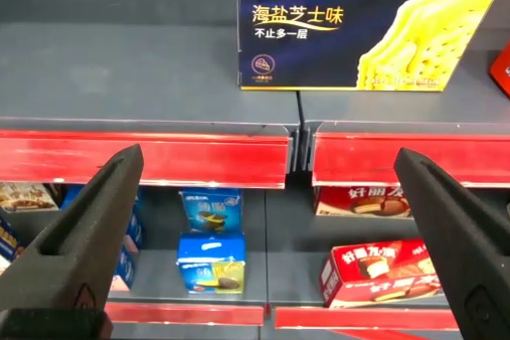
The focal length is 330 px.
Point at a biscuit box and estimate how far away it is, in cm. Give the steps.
Position in the image: (360, 36)
Opposite edges: (237, 38), (471, 38)
Size in pixels = 471 − 237 = 234 px
True size ≈ 15.2 cm
Depth = focal length × true size ÷ size in pixels = 330 × 15.2 ÷ 234 = 21.4 cm
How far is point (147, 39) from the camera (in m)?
0.30
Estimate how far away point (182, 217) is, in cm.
61.2
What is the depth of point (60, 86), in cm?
25.9
